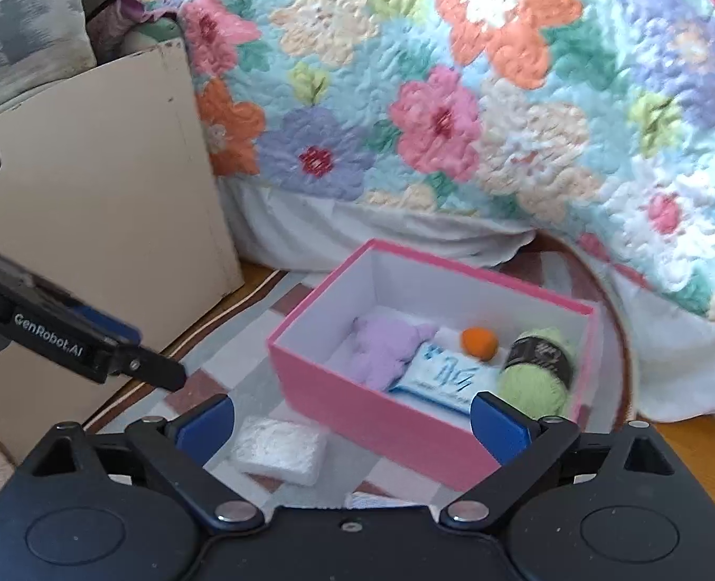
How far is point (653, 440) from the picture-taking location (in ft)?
0.223

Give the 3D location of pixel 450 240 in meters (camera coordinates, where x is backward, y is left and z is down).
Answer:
(-0.541, -0.130, -0.071)

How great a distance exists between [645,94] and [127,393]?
685 millimetres

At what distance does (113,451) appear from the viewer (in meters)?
0.070

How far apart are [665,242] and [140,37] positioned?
722 mm

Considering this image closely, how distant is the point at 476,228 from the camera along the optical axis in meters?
0.505

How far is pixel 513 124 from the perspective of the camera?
35.5 cm

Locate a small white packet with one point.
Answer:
(369, 500)

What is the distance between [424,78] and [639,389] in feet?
1.526

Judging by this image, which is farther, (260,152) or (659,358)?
(260,152)

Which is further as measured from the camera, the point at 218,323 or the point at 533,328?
the point at 218,323

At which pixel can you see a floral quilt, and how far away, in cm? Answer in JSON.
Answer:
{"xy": [459, 101], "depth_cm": 41.1}

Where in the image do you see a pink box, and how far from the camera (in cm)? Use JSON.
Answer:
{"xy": [379, 418], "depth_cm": 32.9}

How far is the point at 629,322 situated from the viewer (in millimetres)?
362

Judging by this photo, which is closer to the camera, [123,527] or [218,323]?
[123,527]

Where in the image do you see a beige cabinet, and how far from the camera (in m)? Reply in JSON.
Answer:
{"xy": [100, 196], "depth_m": 0.365}

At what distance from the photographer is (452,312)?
0.484 m

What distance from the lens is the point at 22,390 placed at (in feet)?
1.060

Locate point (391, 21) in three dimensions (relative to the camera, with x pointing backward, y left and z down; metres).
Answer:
(-0.435, -0.047, -0.360)

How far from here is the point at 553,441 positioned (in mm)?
76

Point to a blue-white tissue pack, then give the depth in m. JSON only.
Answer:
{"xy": [440, 378], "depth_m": 0.421}

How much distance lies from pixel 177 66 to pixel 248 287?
0.350 metres

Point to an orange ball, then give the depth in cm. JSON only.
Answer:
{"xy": [480, 341], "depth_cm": 44.3}
